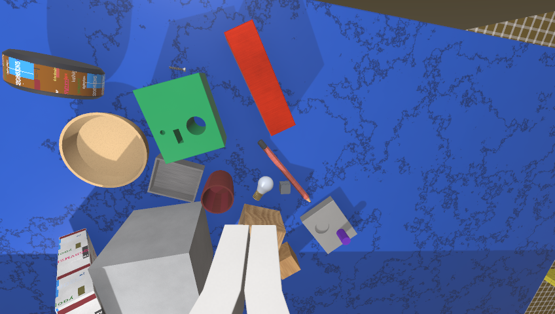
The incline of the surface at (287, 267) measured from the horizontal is 0°.
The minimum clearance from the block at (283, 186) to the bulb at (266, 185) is 12 millimetres.
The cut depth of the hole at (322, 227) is 3 millimetres.
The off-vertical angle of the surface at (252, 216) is 0°.
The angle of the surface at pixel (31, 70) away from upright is 86°.
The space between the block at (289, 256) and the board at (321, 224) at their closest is 47 millimetres.
